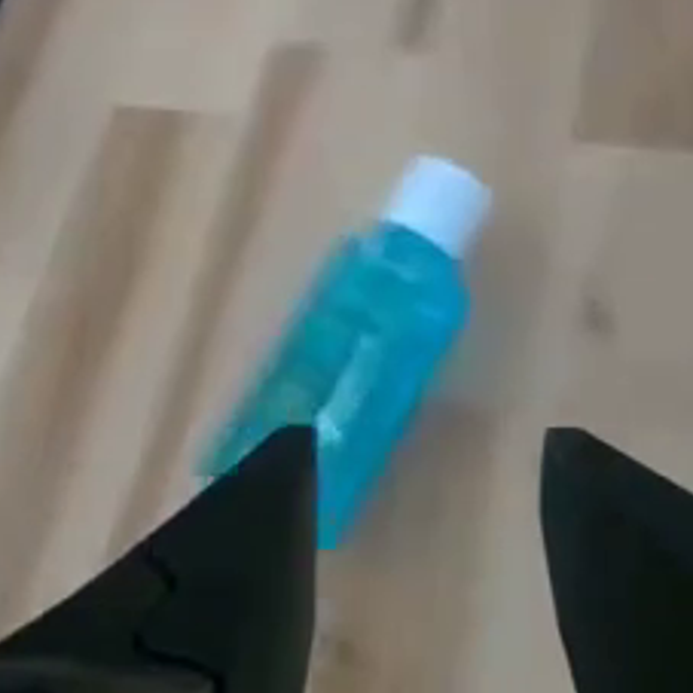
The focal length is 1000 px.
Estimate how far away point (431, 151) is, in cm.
25.7
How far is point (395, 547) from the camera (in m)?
0.212
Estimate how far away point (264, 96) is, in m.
0.276
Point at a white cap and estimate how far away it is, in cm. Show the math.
Location: (441, 199)
Endpoints: (400, 182), (481, 224)
Size in pixels = sqrt((481 - 400)^2 + (224 - 182)^2) = 91 px
Real size: about 2.1 cm
Distance = focal length * real size / size in pixels = 1000 * 2.1 / 91 = 23.1 cm
